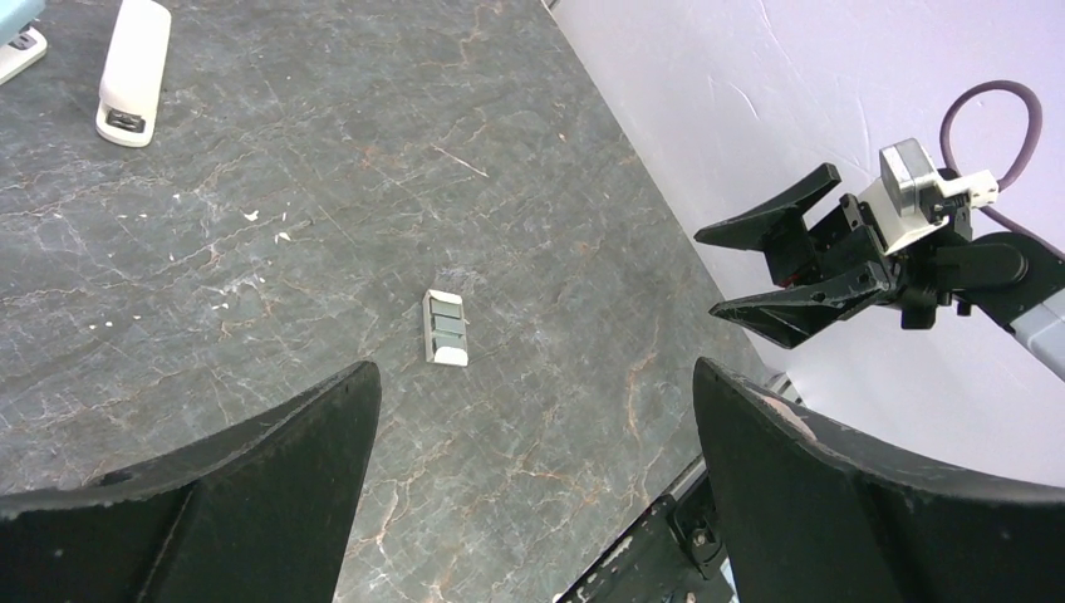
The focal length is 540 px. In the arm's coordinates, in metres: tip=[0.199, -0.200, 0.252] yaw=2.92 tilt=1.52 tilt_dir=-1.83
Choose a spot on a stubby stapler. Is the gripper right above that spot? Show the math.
Stubby stapler: pixel (28, 44)
Where the gripper would land: (278, 537)
Offset right in the image ≈ -0.224 m
Offset up in the image ≈ 0.258 m
Image right, in the arm's axes = (cos(yaw), sin(yaw)) = (cos(2.92), sin(2.92)) = (-0.976, 0.220)
Image up, in the arm's axes = (-sin(yaw), cos(yaw)) = (-0.220, -0.976)
Move = offset right * image right + offset up * image up = -0.224 * (-0.976, 0.220) + 0.258 * (-0.220, -0.976) = (0.162, -0.301) m
New position = tip + move = (0.199, -0.200) + (0.162, -0.301) = (0.361, -0.501) m
Length of the move = sqrt(0.162^2 + (-0.301)^2) = 0.342 m
Lined up (within 0.02 m)? 0.342 >= 0.02, so no
